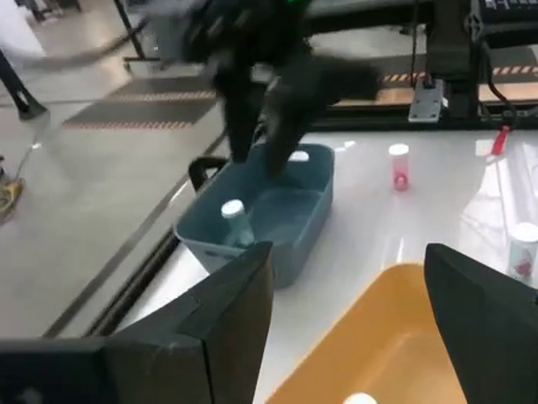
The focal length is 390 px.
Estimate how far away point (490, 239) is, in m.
0.45
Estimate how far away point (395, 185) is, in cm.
55.4
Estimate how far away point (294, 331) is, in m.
0.40
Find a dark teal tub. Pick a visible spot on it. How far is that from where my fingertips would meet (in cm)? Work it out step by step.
Where the fingertips would meet: pixel (352, 258), depth ≈ 11.0 cm
Dark teal tub: pixel (288, 216), depth ≈ 54.3 cm
Ahead = object depth - fingertip depth = 54.3 - 11.0 = 43.3 cm
Right of the fingertips ≈ -4.8 cm
Down from the fingertips ≈ 1.7 cm
Total distance = √(ahead² + right² + down²) = √(43.3² + (-4.8)² + 1.7²) = 43.6 cm
